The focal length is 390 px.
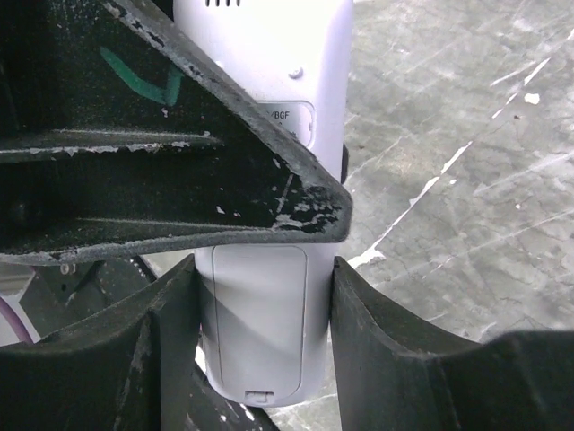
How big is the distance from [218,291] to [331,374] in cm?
16.4

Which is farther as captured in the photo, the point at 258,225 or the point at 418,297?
the point at 418,297

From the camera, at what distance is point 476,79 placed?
228 millimetres

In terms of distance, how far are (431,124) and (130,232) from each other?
0.658ft

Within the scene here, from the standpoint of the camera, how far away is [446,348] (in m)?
0.04

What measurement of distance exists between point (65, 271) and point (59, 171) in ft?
0.93

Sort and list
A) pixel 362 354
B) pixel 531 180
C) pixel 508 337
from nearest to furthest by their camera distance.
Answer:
pixel 508 337 < pixel 362 354 < pixel 531 180

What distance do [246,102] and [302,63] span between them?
0.064 feet

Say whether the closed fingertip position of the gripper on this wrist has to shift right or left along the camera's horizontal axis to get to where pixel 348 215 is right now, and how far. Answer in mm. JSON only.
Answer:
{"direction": "right", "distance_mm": 23}

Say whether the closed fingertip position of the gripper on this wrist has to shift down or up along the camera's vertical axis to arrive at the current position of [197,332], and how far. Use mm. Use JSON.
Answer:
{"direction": "down", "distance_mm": 19}

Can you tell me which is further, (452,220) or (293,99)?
(452,220)

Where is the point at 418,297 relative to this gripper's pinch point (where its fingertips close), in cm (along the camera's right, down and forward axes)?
(8.6, 3.1, 8.3)

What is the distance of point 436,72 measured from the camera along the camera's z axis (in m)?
0.24

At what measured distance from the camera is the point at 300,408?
25.6 cm

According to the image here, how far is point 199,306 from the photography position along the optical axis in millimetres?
124

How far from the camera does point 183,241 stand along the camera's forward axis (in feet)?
0.29

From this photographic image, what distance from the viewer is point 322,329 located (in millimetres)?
124

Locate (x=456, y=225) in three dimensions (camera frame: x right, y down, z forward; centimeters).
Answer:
(9.8, 0.6, 22.7)

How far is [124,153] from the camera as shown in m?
0.08

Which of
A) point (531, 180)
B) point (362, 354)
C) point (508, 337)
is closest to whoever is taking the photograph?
point (508, 337)

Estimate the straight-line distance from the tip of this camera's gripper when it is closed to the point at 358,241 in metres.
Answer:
0.11

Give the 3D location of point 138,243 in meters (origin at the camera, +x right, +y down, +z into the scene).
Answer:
(-0.034, 0.006, 0.087)

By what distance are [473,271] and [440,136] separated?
81mm

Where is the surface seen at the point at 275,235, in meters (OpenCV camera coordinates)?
(-0.003, 0.005, 0.093)

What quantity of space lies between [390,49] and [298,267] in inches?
7.59

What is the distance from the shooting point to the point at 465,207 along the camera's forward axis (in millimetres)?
226
